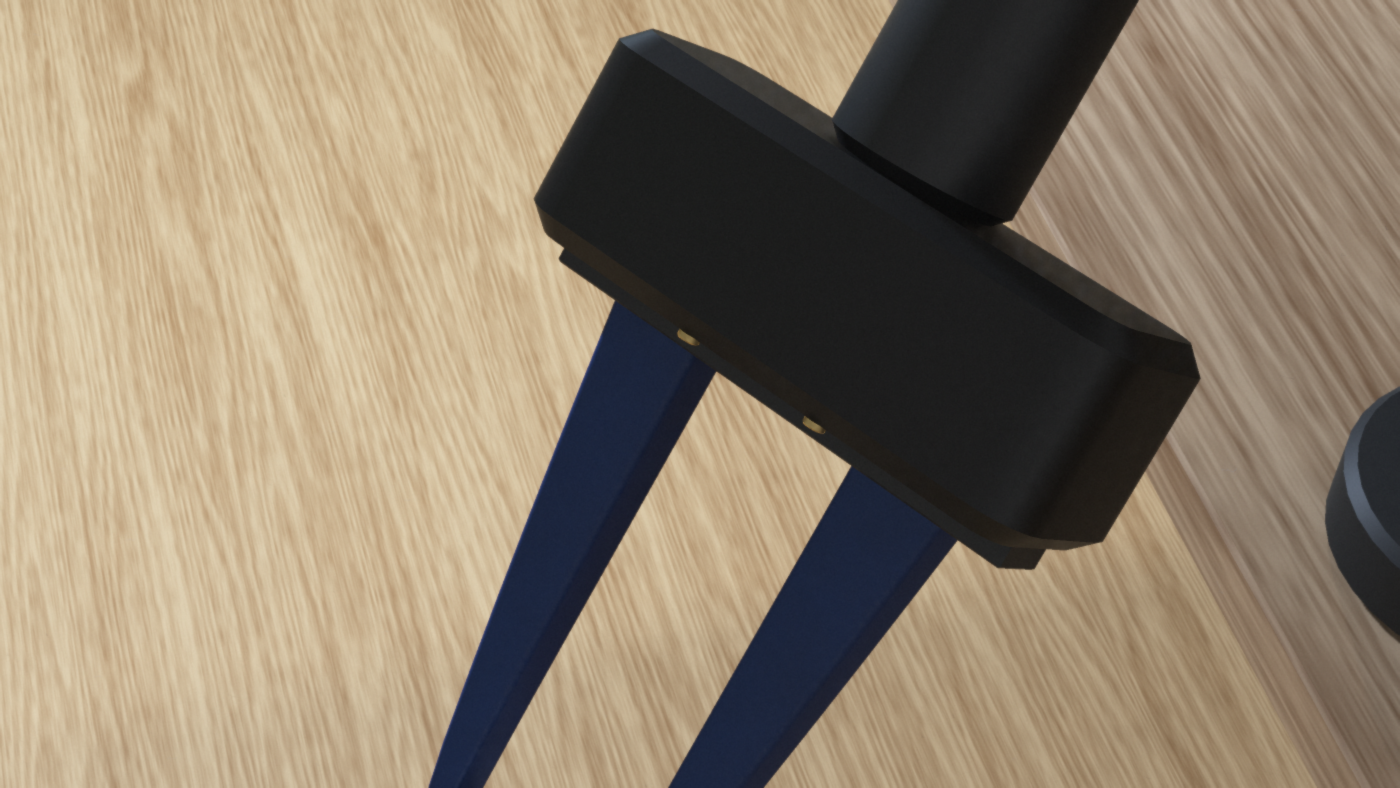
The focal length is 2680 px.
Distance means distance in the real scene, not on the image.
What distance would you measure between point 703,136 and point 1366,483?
50.1cm

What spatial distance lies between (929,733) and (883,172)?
51.39 inches

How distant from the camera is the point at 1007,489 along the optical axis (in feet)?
1.629

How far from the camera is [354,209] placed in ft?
6.941

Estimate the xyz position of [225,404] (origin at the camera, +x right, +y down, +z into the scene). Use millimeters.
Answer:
(-345, 8, 1951)

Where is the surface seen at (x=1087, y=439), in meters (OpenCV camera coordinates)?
(0.072, 0.008, 0.497)

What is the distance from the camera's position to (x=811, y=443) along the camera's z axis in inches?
77.87

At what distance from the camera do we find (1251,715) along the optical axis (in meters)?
1.831

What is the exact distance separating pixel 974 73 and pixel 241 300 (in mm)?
1568

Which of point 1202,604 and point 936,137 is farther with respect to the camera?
point 1202,604

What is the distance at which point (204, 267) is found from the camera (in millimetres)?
2052

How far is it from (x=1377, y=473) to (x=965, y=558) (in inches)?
37.27

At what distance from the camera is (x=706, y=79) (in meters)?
0.537

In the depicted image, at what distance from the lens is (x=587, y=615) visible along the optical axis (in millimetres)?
1840

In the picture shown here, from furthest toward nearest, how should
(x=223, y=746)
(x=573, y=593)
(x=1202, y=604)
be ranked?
1. (x=1202, y=604)
2. (x=223, y=746)
3. (x=573, y=593)

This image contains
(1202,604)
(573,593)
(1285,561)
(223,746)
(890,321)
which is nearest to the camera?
(890,321)

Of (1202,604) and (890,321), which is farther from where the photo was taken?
(1202,604)

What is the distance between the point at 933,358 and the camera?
0.504 meters

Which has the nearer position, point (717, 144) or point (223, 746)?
point (717, 144)

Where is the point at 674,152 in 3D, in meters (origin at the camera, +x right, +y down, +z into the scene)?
(-0.005, -0.048, 0.536)

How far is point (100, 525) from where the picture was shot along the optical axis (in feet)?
6.093

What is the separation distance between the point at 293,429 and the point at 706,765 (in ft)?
4.677

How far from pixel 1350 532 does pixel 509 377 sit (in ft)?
3.612
